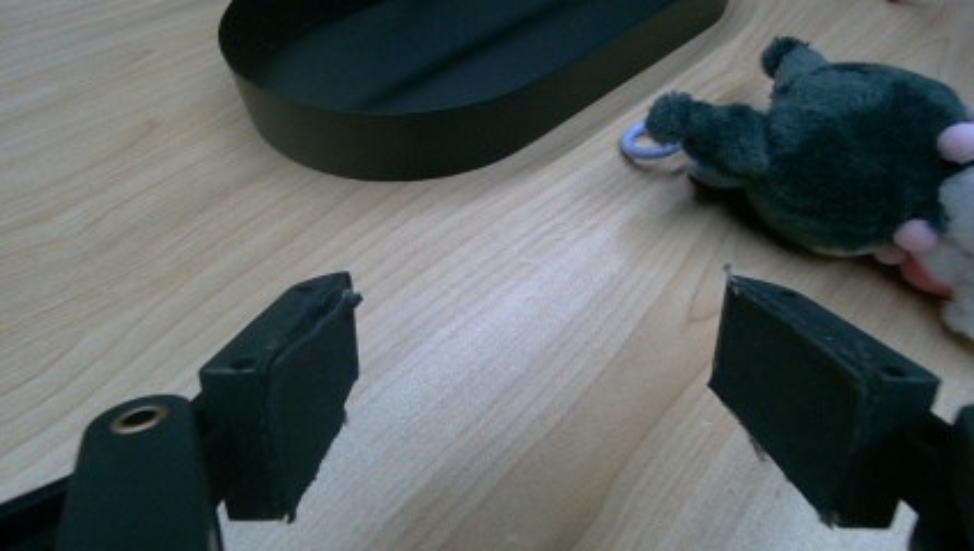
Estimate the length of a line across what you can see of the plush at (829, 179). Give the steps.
Actual size ≈ 5.9 cm
Edge pixels: (796, 241), (890, 68)
Apparent size = √((890 - 796)² + (241 - 68)²) = 197 px
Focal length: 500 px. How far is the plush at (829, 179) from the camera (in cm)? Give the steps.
Depth = focal length × actual size / apparent size = 500 × 5.9 / 197 = 15.0 cm
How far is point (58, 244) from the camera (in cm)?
17.4
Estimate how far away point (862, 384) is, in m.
0.062
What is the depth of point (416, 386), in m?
0.143
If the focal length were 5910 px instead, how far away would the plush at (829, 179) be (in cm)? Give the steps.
Depth = focal length × actual size / apparent size = 5910 × 5.9 / 197 = 177.0 cm
